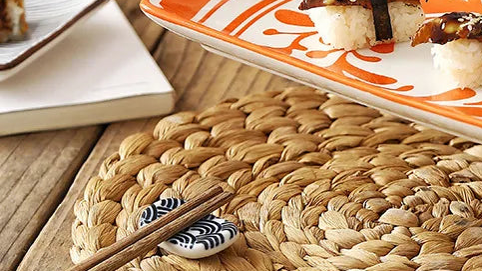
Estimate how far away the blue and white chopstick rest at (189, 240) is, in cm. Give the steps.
Edge pixels: (142, 210), (227, 249)
True size ≈ 4.8 cm
Size in the image = √((227 − 142)² + (249 − 210)²) = 94 px
Focal length ≈ 2260 px
Distance = focal length × true size / size in the image = 2260 × 4.8 / 94 = 115.4 cm
